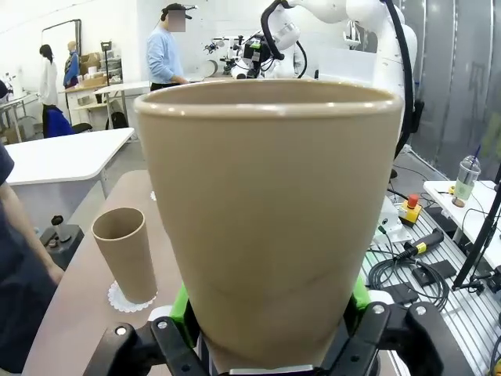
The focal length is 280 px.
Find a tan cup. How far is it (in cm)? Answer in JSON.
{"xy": [270, 170], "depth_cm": 5.9}
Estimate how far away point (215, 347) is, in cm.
10.7
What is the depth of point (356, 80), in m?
2.125
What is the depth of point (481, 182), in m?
1.053
